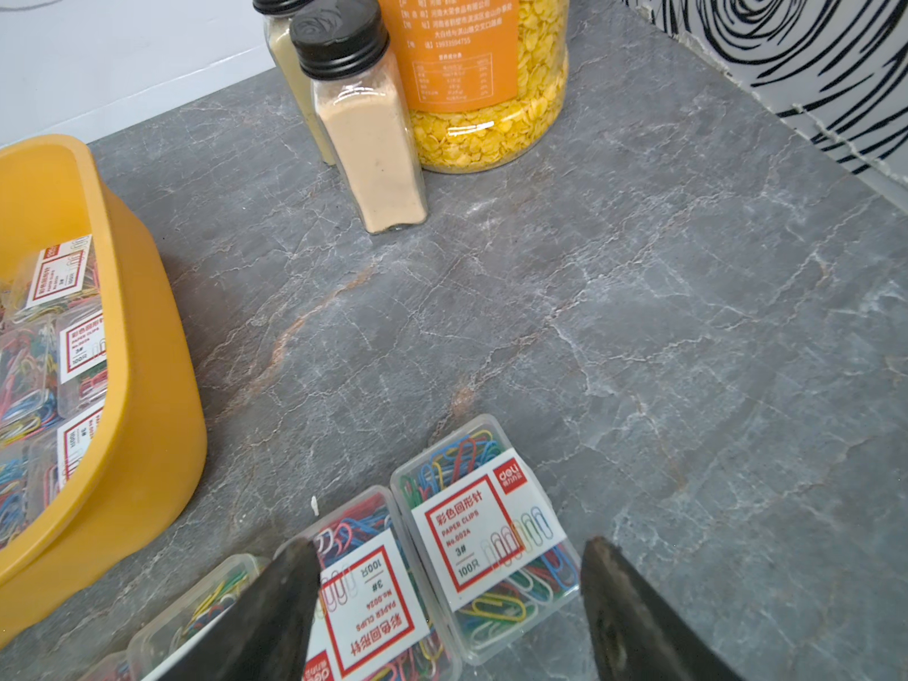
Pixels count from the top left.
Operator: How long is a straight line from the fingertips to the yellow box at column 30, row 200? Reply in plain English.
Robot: 33.1 cm, roughly.
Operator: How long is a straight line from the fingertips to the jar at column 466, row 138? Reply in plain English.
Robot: 21.6 cm, roughly.
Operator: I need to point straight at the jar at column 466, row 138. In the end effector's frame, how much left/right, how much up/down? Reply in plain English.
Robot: Move the gripper 0.8 cm to the right and 8.6 cm up.
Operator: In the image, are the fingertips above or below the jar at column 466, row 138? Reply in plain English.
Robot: The fingertips appear below the jar at column 466, row 138 in the image.
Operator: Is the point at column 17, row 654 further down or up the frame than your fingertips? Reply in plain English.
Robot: The point at column 17, row 654 is further down in the frame.
